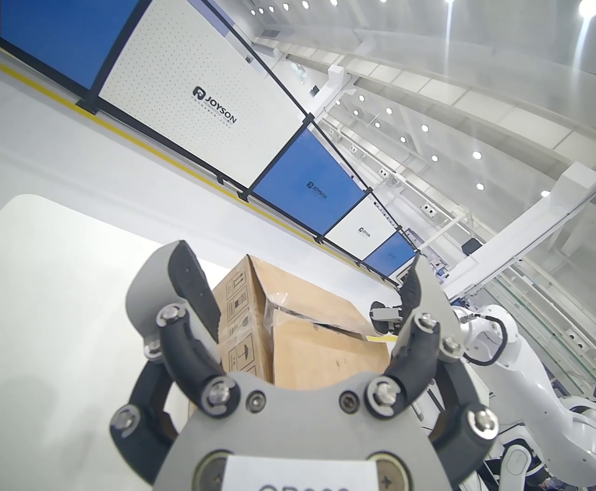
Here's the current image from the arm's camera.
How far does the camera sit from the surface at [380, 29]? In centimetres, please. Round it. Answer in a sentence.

In camera coordinates, the surface at [380, 29] has a depth of 657 cm.

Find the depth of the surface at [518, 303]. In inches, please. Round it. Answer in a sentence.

The camera is separated from the surface at [518, 303] by 274 in.

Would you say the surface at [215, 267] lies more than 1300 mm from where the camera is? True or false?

False

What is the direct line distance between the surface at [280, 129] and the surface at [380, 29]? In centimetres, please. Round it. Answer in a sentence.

distance from the surface at [280, 129] to the surface at [380, 29] is roughly 767 cm

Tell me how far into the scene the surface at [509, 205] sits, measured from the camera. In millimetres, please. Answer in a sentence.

The surface at [509, 205] is at a depth of 6893 mm.

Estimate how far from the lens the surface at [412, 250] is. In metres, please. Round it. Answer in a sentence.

The range from the camera to the surface at [412, 250] is 4.78 m.

